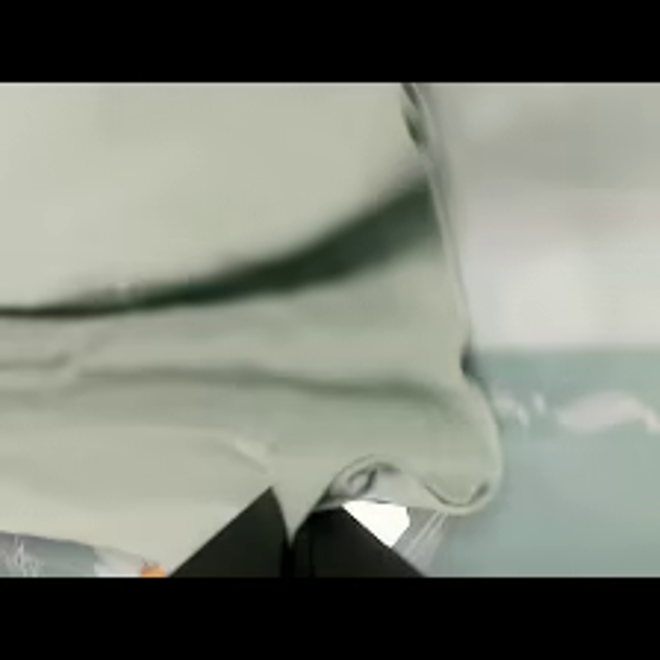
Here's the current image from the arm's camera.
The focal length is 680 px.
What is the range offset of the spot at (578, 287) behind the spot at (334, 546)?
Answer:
0.04 m
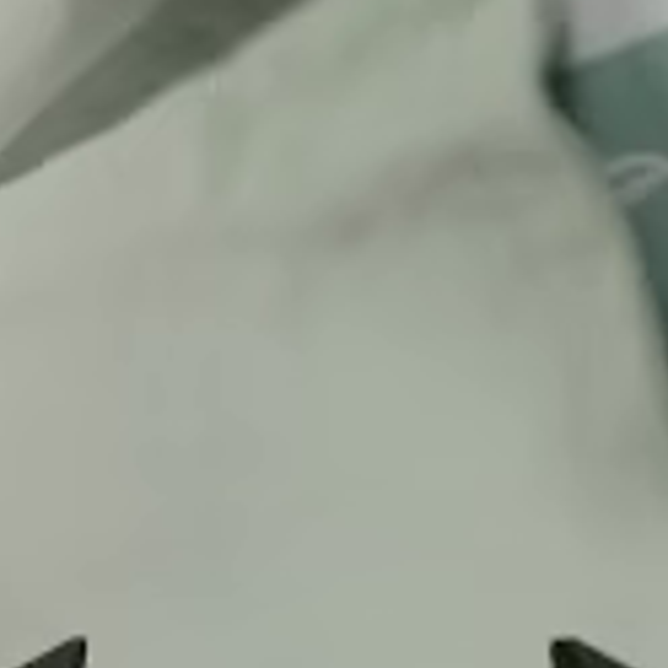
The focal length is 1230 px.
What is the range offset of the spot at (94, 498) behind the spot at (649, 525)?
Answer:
0.10 m
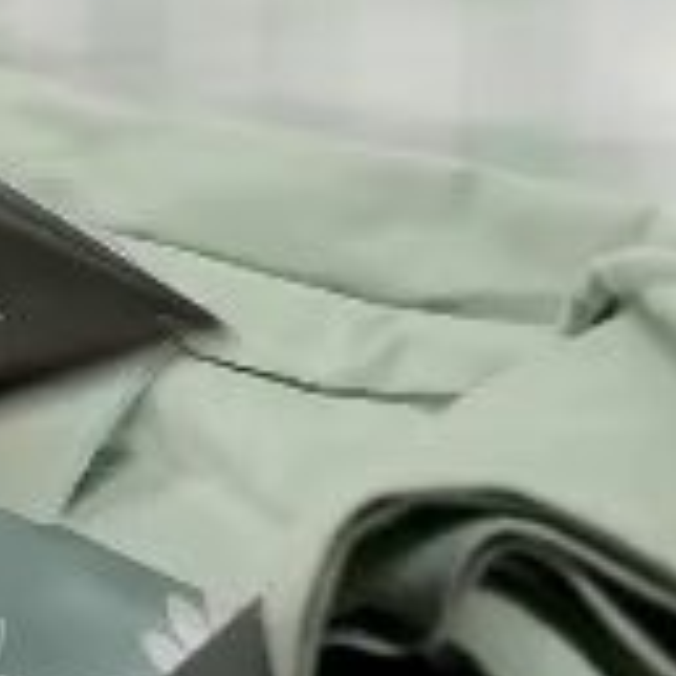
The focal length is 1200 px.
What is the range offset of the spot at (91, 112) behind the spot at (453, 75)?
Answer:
0.07 m
